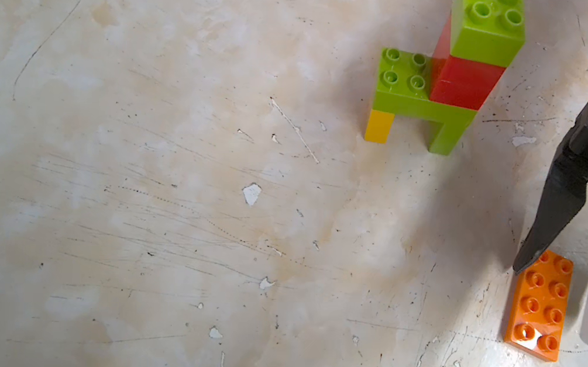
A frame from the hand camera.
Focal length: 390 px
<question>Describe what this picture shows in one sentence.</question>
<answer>A structure of green, red and yellow toy bricks stands on a worn, light surface, with a separate orange brick at the lower right beside a dark gripper finger.</answer>
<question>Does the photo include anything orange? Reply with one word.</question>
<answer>Yes</answer>
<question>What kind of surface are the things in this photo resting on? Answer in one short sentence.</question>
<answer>They are on a pale, mottled surface with scratches and chips.</answer>
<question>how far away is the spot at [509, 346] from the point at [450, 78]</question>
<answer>Just about 6.2 inches.</answer>
